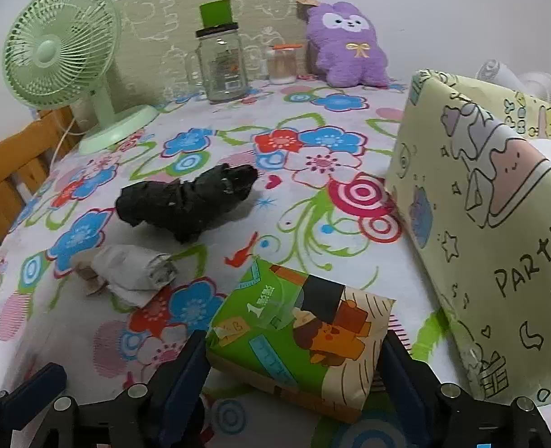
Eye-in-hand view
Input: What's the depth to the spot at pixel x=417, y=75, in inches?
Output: 4.5
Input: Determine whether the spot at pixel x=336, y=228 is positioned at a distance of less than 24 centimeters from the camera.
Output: Yep
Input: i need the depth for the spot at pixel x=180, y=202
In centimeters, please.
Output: 18.3
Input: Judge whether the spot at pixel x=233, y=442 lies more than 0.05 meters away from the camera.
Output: Yep
